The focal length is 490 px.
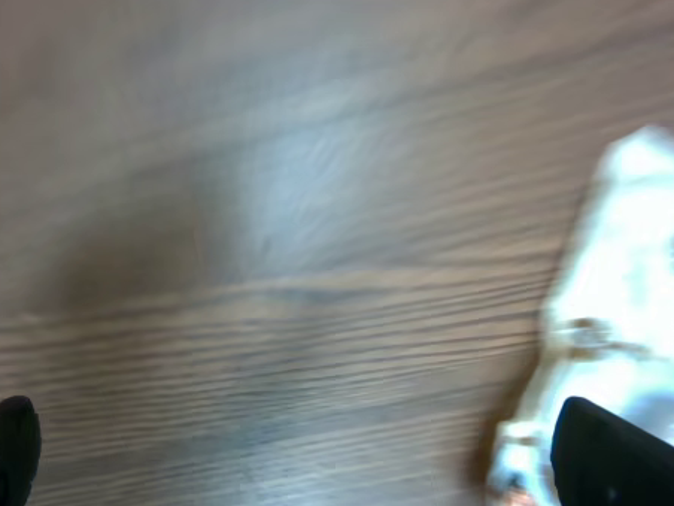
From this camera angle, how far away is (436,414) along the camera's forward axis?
0.861ft

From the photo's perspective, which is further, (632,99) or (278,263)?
(632,99)

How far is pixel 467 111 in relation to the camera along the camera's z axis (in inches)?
10.03

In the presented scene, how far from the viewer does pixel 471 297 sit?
0.262 meters

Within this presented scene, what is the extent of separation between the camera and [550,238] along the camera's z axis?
27.0 centimetres

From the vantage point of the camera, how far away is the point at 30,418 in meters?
0.085

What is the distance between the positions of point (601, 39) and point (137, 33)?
9.37 inches

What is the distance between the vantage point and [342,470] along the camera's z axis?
9.95 inches

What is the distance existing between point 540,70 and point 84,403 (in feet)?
0.933

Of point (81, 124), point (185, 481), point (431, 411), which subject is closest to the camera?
point (81, 124)

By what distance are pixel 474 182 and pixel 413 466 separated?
0.153 meters

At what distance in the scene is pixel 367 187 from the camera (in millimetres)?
245

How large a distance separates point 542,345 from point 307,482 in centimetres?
14.5

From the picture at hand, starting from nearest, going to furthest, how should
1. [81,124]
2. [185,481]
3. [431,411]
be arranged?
[81,124]
[185,481]
[431,411]

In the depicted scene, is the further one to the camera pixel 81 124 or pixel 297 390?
pixel 297 390

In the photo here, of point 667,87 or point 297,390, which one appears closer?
point 297,390

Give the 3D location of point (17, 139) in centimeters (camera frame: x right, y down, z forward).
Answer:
(-14.5, -5.2, 20.6)

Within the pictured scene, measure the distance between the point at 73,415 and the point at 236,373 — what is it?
80mm

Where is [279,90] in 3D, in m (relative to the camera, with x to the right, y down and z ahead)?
(-0.028, -0.078, 0.232)

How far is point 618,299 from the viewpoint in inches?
10.98

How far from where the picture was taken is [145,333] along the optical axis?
22.5cm

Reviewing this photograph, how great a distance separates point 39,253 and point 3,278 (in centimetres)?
2.0

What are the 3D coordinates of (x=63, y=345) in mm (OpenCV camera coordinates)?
(-129, 44, 216)
